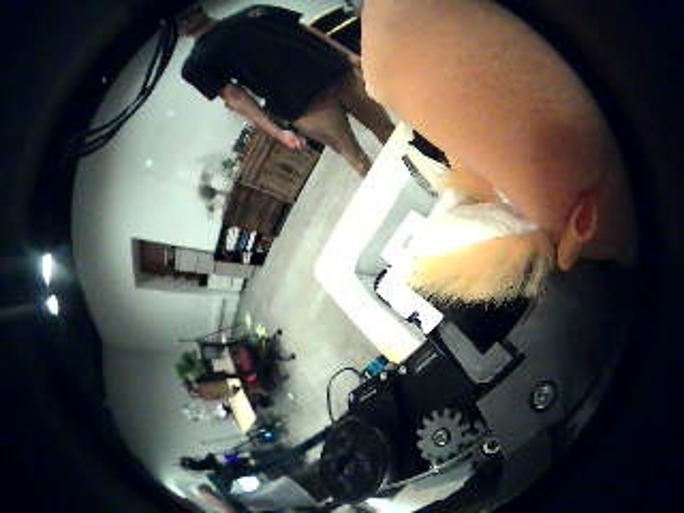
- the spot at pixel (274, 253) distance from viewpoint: 234 cm.
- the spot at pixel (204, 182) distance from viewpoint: 152 cm.
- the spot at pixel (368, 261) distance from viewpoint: 29 cm.
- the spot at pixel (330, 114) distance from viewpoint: 61 cm.
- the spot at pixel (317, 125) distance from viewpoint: 65 cm.
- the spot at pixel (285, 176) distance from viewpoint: 190 cm.
